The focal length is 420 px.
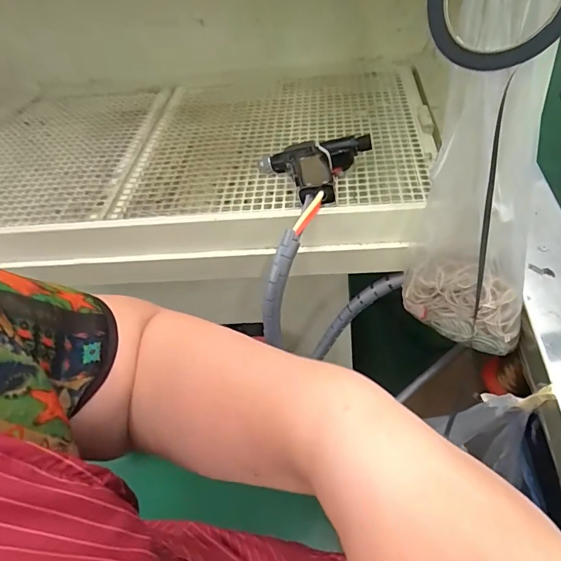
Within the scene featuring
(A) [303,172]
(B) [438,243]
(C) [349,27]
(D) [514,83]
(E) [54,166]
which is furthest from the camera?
(C) [349,27]

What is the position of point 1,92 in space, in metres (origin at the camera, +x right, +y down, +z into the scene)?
(-0.515, -0.350, 0.849)

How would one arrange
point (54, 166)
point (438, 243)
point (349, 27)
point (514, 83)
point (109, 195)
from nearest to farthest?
1. point (514, 83)
2. point (438, 243)
3. point (109, 195)
4. point (54, 166)
5. point (349, 27)

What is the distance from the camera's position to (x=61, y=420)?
0.190 meters

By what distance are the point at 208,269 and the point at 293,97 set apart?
440 mm

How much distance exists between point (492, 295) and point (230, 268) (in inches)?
11.59

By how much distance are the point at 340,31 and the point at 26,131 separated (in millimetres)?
590

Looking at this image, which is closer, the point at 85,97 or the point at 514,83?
the point at 514,83

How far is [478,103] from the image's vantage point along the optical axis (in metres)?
0.352

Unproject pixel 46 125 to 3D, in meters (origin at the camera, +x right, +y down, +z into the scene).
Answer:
(-0.384, -0.258, 0.749)

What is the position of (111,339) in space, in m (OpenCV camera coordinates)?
(-0.089, 0.032, 0.236)

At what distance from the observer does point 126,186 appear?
1.986 ft

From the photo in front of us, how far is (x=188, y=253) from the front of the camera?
0.500 meters

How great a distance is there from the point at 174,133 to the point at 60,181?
17.6 centimetres

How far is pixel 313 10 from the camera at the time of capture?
689 millimetres

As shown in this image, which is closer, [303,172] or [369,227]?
[369,227]

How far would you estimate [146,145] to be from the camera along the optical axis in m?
0.662

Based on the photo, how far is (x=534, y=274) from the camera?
44.9 cm

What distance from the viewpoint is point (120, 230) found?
484 millimetres

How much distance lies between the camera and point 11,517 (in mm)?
166

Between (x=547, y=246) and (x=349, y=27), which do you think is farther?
(x=349, y=27)

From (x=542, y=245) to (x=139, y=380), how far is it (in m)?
0.453

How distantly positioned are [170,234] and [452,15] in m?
0.342
